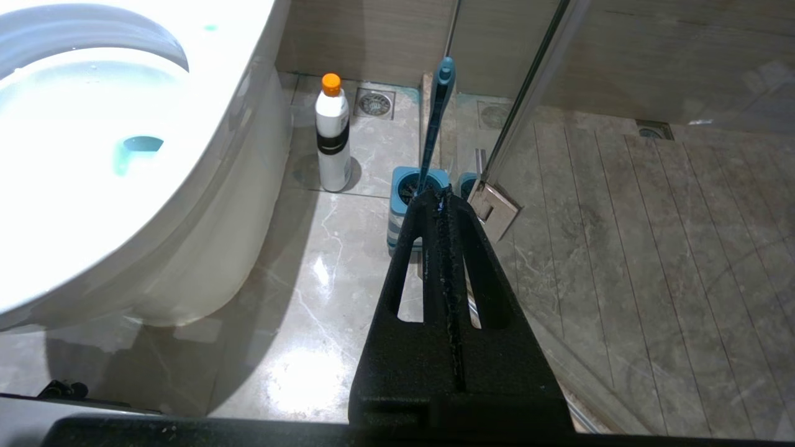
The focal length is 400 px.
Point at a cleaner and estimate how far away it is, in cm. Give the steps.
Location: (332, 133)
Edges: (316, 132), (349, 132)
Apparent size = 349 - 316 = 33 px
Real size ~ 6.2 cm
Distance from the camera = focal length * real size / apparent size = 400 * 6.2 / 33 = 75.2 cm
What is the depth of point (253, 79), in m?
0.506
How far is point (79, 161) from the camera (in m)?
0.570
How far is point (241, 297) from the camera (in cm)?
73.9
